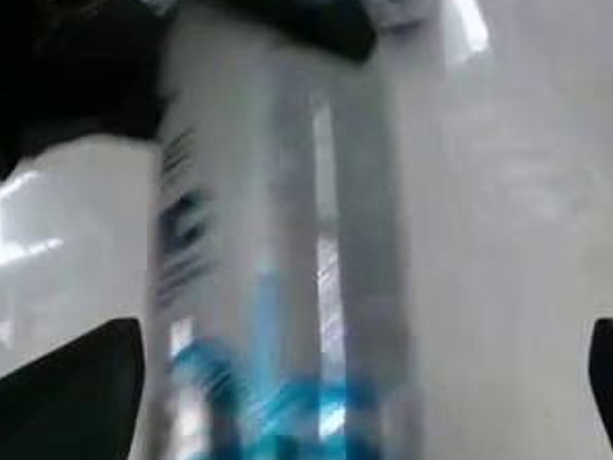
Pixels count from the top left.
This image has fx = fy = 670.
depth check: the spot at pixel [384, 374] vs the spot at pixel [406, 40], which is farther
spot at pixel [406, 40]
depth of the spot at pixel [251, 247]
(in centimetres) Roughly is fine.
12
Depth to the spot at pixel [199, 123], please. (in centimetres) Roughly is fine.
14
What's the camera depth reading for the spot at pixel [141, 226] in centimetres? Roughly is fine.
43
